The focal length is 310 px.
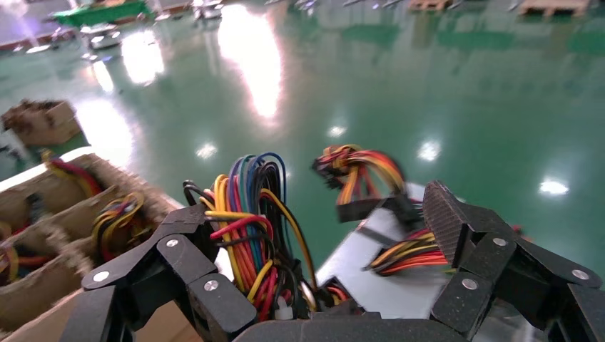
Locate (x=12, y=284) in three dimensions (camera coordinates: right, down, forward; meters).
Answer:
(-0.301, 0.114, 0.317)

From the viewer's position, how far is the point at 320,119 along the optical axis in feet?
9.09

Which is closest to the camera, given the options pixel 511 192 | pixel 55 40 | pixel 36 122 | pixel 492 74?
pixel 511 192

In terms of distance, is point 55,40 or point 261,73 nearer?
point 261,73

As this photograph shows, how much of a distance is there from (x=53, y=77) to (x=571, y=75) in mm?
6198

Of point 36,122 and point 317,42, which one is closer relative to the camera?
point 36,122

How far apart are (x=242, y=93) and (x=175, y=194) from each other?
1617mm

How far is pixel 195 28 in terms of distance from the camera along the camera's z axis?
19.117 feet

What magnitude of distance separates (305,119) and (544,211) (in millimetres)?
1843

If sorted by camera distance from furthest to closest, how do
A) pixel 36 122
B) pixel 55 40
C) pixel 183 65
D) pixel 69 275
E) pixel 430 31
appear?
pixel 55 40 → pixel 430 31 → pixel 183 65 → pixel 36 122 → pixel 69 275

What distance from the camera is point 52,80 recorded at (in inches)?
156.62

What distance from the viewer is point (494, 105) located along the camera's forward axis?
2.80 meters

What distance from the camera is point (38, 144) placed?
2.58 meters

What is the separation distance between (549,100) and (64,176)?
358.5cm

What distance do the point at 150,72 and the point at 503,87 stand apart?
13.597ft

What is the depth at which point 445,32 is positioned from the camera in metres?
4.71

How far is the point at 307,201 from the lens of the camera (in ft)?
6.36

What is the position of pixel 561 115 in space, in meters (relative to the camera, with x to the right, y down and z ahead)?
(2.163, -0.494, 2.604)

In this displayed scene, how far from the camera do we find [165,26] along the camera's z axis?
20.097ft

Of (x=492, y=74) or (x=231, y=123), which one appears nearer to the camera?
(x=231, y=123)

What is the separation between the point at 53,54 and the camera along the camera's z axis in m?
4.96

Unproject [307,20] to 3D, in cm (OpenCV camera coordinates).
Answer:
(4.4, -288.8, 583.0)

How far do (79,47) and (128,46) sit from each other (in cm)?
94.8
